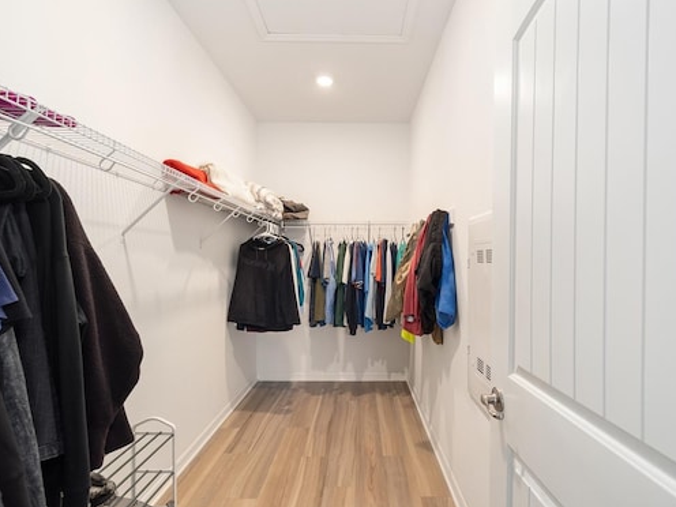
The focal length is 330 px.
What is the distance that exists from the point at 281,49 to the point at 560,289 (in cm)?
246

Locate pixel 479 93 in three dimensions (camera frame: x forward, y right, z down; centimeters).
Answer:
(144, 64, -71)

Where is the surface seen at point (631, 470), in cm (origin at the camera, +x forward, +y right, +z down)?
(42, 42, 31)

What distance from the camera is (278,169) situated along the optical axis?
3595mm

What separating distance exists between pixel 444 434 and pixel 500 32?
78.1 inches

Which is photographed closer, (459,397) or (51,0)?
(51,0)

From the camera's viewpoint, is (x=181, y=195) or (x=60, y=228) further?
(x=181, y=195)

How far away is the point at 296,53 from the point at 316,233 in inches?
65.0

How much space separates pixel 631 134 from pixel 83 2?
6.33ft

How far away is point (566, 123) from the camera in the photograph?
578 millimetres

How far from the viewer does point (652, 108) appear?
0.41 meters

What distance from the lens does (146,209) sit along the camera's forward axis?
174 cm

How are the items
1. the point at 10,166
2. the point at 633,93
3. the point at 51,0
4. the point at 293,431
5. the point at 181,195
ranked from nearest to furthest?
1. the point at 633,93
2. the point at 10,166
3. the point at 51,0
4. the point at 181,195
5. the point at 293,431

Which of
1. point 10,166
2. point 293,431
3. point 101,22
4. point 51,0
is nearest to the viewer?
point 10,166

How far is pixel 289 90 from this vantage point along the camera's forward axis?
9.60 ft

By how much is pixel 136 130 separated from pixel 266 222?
142cm

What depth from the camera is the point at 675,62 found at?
38 centimetres

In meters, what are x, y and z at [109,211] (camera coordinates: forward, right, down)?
(1.53, -0.98, -0.18)

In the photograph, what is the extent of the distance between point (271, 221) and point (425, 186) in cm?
145

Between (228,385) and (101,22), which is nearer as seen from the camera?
(101,22)

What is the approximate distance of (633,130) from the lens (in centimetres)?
44

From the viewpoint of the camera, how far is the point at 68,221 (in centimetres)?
90

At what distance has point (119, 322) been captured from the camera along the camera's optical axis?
37.9 inches
